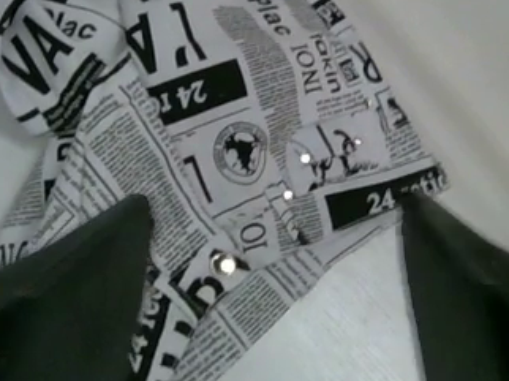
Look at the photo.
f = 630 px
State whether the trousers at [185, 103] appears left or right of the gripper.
Left
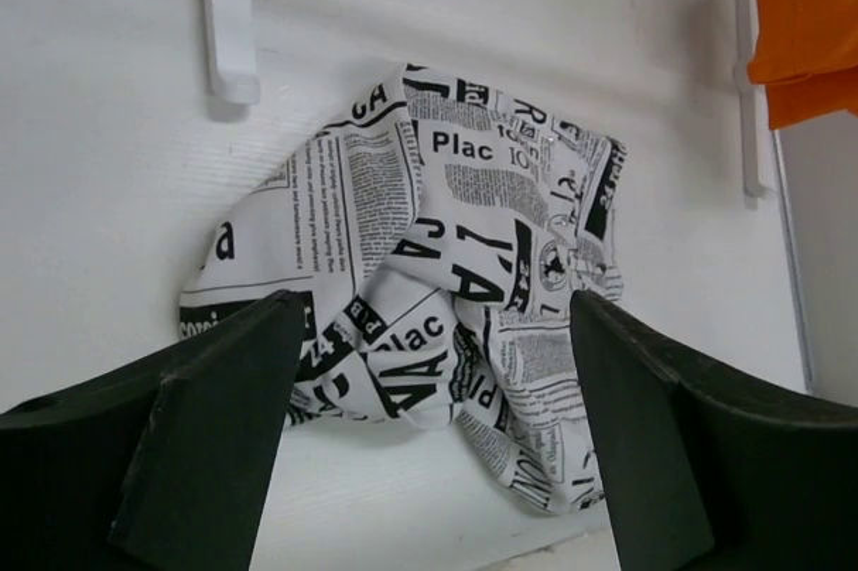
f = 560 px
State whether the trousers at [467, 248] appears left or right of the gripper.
Right
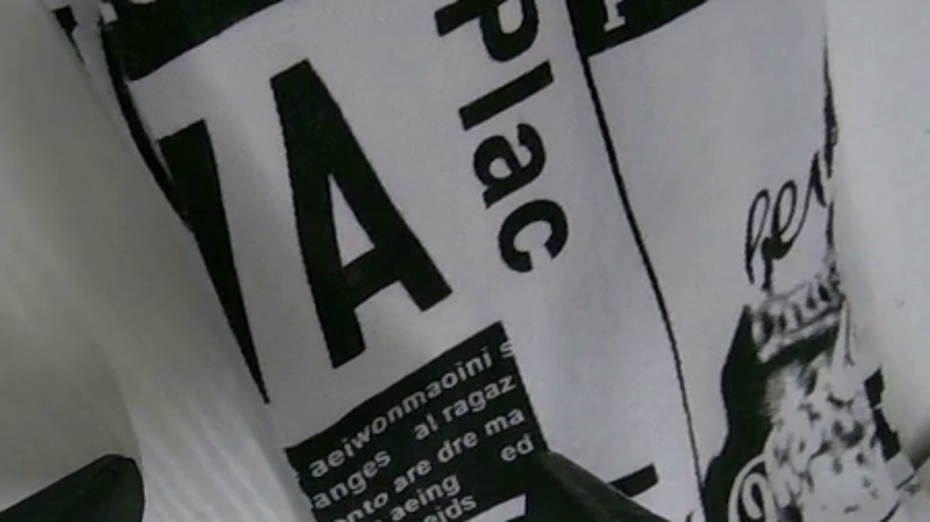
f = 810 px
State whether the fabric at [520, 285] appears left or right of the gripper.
Right
